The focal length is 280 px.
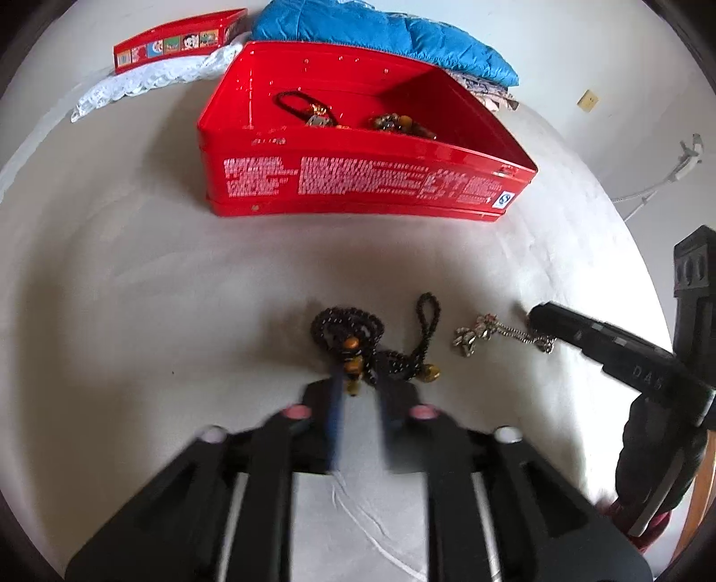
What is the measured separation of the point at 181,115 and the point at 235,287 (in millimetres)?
237

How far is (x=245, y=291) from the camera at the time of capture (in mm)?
146

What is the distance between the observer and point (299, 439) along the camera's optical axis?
2.81 inches

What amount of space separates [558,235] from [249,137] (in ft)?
1.077

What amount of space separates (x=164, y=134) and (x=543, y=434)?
1.388 ft

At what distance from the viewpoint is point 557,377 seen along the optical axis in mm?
172

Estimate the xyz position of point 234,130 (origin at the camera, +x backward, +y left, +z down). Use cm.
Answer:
(-11.0, 6.2, -8.2)

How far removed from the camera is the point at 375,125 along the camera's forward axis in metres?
0.248

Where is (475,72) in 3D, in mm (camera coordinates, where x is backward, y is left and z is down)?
(-327, -200, -383)

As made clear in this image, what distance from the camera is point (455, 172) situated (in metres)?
0.166

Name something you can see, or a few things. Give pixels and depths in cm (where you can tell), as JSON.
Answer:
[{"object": "dark bead necklace", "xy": [358, 340]}, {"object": "open red tin", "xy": [367, 178], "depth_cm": 16.1}, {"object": "pale tabletop", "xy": [178, 291], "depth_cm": 13.5}]

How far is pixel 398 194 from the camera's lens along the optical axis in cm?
17.9

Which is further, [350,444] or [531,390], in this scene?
[531,390]

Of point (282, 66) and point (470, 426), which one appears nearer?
point (470, 426)

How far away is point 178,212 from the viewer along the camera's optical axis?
156 millimetres

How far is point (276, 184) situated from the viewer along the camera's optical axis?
15.0cm

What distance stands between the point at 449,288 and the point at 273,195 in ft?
0.426

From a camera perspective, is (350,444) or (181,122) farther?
(181,122)
